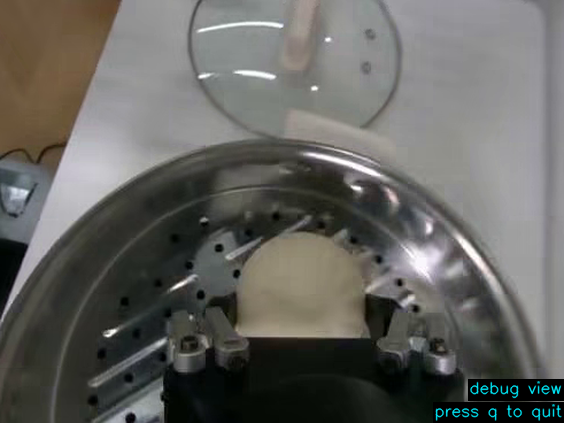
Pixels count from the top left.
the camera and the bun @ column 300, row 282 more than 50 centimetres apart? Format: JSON {"answer": false}
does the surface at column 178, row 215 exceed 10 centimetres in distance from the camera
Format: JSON {"answer": true}
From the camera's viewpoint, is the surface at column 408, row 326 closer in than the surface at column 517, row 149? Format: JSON {"answer": true}
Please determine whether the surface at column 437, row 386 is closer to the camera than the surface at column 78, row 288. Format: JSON {"answer": true}
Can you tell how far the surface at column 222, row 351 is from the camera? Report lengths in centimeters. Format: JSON {"answer_cm": 14.6}
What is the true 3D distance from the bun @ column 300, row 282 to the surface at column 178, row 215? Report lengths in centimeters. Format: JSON {"answer_cm": 11.2}
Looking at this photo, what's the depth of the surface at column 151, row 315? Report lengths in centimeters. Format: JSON {"answer_cm": 26.2}
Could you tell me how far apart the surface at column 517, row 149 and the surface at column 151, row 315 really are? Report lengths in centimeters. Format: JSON {"answer_cm": 49.9}
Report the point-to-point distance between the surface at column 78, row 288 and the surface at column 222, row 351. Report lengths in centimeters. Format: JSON {"answer_cm": 13.5}
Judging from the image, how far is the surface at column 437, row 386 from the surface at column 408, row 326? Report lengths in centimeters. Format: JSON {"answer_cm": 3.1}
